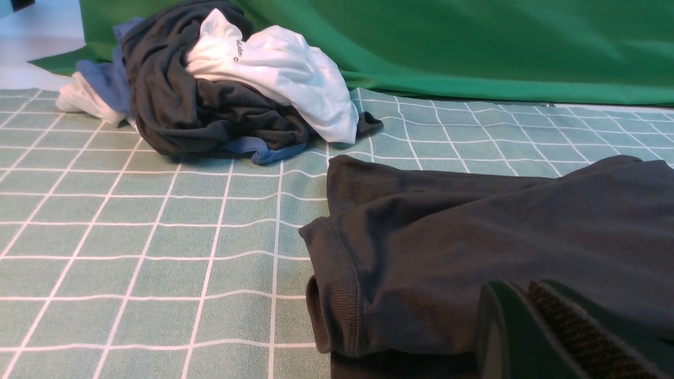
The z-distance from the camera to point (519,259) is 0.300 m.
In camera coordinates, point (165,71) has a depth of 0.439 m.
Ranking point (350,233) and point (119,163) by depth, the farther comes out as point (119,163).
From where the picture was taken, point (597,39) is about 0.640 m away.
